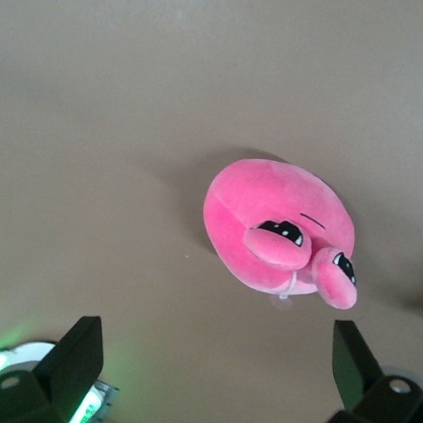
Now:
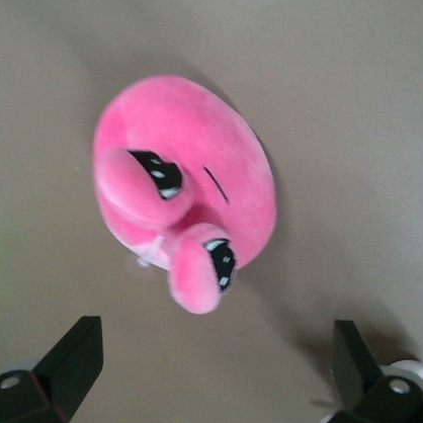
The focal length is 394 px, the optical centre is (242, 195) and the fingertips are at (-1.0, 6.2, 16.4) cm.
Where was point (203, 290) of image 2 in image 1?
[347, 290]
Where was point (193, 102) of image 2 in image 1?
[266, 173]
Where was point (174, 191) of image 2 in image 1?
[300, 238]
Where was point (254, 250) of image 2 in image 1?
[350, 251]
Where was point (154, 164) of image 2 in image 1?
[277, 228]
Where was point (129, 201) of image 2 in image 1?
[284, 258]
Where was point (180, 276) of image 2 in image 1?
[328, 289]
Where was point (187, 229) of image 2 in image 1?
[314, 258]
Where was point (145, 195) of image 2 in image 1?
[290, 249]
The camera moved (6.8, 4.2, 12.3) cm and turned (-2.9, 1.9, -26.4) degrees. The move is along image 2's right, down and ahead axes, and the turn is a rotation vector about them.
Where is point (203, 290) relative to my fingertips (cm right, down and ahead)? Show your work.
In image 1: (347, 290)
Lens distortion: small
With the camera's turn undone = (347, 290) rotated by (2.9, -1.9, 26.4) degrees = (285, 302)
Disparity in x = 285 − 203 = 82 px
Pixels from centre = 285 − 242 = 43 px
Depth = (focal length × move right − pixels from centre × move ahead) / disparity = (394 × 6.8 − 43 × 12.3) / 82 = (2679.2 − 528.9) / 82 = 2150.3 / 82 = 26.2 cm
Right of the camera = (x − centre x) × depth / focal length = (203 − 242) × 26.2 / 394 = -2.6 cm
Down from the camera = (y − centre y) × depth / focal length = (290 − 195) × 26.2 / 394 = 6.3 cm
From the fingertips = (right, down, depth) − fingertips = (-2.6, 6.3, 26.2) − (-1.0, 6.2, 16.4) = (-1.6, 0.1, 9.8) cm
Is that point where the fingertips would close? no
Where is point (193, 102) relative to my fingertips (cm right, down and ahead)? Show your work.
In image 1: (266, 173)
Lens distortion: small
With the camera's turn undone = (266, 173) rotated by (2.9, -1.9, 26.4) degrees = (265, 164)
Disparity in x = 265 − 193 = 72 px
Pixels from centre = 265 − 242 = 23 px
Depth = (focal length × move right − pixels from centre × move ahead) / disparity = (394 × 6.8 − 23 × 12.3) / 72 = (2679.2 − 282.9) / 72 = 2396.3 / 72 = 33.3 cm
Right of the camera = (x − centre x) × depth / focal length = (193 − 242) × 33.3 / 394 = -4.1 cm
Down from the camera = (y − centre y) × depth / focal length = (102 − 195) × 33.3 / 394 = -7.9 cm
From the fingertips = (right, down, depth) − fingertips = (-4.1, -7.9, 33.3) − (-1.0, 6.2, 16.4) = (-3.1, -14.1, 16.9) cm
Is that point where the fingertips would close? no
